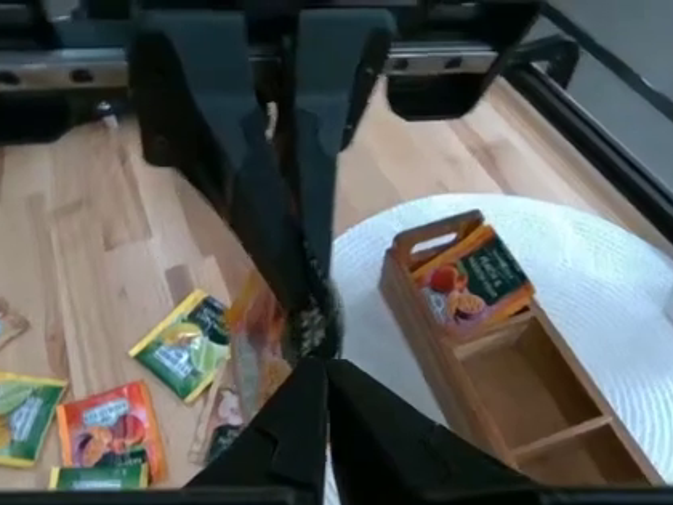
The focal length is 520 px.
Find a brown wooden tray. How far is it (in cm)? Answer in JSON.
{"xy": [521, 401], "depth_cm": 35.2}
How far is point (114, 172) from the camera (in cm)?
51.1
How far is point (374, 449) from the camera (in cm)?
7.0
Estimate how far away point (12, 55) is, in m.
0.145
